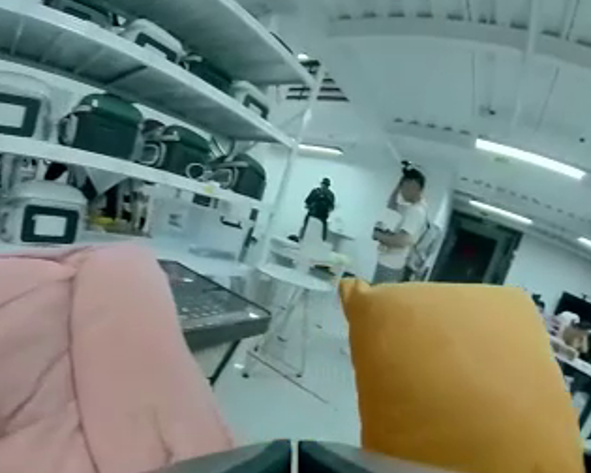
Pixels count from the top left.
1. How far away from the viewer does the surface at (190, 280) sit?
1.079 meters.
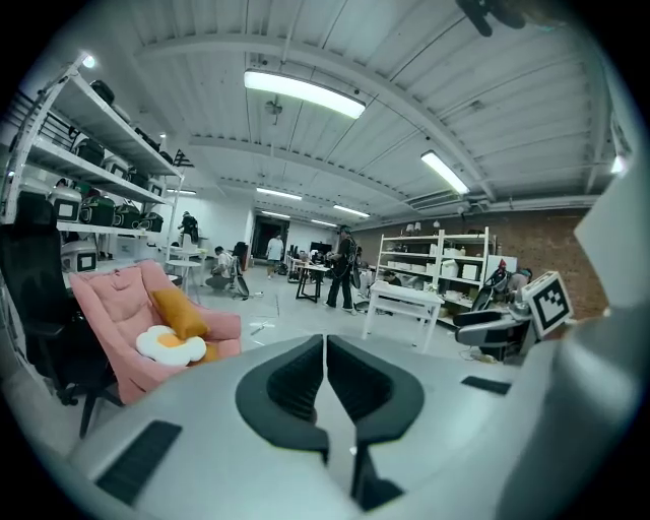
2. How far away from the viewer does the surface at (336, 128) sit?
1.930 meters.
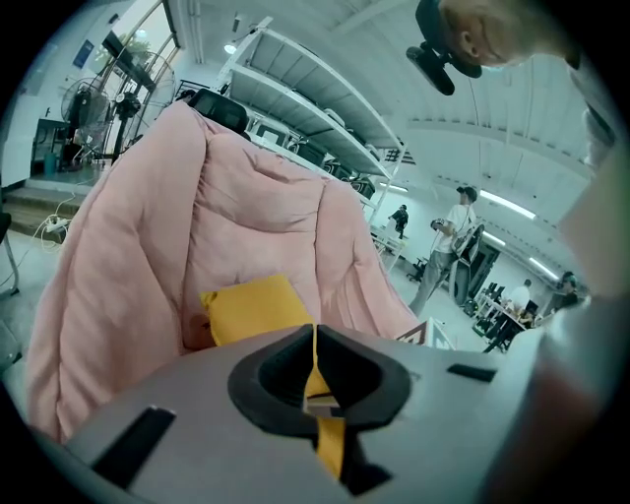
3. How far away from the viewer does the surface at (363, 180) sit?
1.667 meters.
